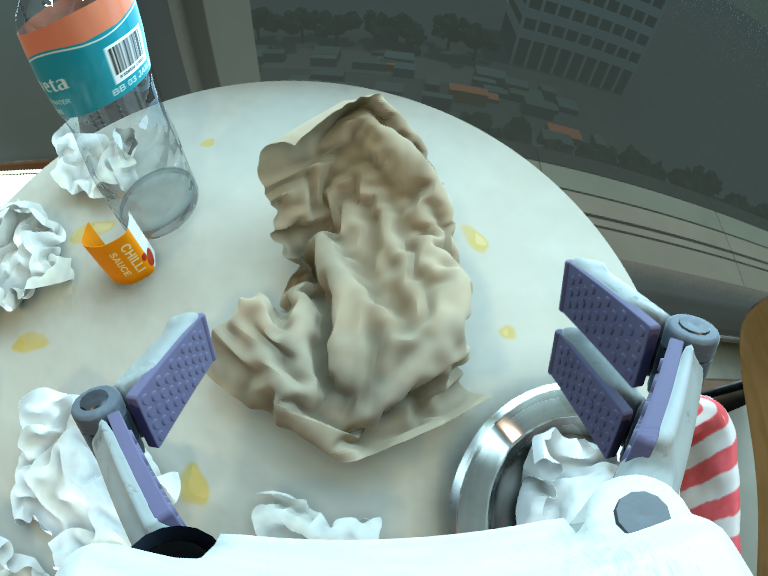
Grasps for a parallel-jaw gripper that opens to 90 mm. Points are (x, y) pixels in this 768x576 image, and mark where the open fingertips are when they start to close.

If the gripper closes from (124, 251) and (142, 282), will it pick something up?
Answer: Yes

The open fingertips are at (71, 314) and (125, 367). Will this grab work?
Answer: No

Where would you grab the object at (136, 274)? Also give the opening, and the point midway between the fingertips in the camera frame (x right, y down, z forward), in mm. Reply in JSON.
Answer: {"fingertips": [[112, 298], [159, 226]], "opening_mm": 58, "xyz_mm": [-158, -17, 218]}

